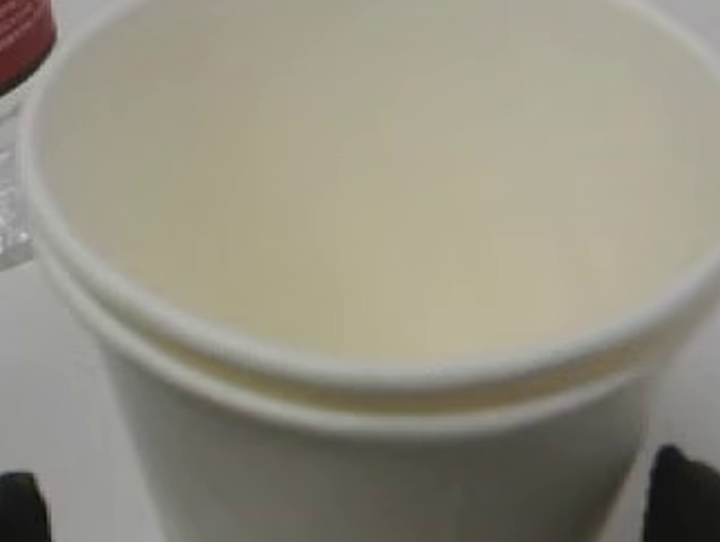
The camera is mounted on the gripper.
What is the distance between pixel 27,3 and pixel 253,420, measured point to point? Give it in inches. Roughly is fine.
6
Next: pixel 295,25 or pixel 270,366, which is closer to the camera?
pixel 270,366
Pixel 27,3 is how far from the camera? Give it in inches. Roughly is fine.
8
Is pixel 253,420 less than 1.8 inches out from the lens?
No.
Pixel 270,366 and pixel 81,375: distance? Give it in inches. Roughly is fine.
5
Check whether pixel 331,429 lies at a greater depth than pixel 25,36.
No.
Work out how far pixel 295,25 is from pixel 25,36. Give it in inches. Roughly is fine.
4
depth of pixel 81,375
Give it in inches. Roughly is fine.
8
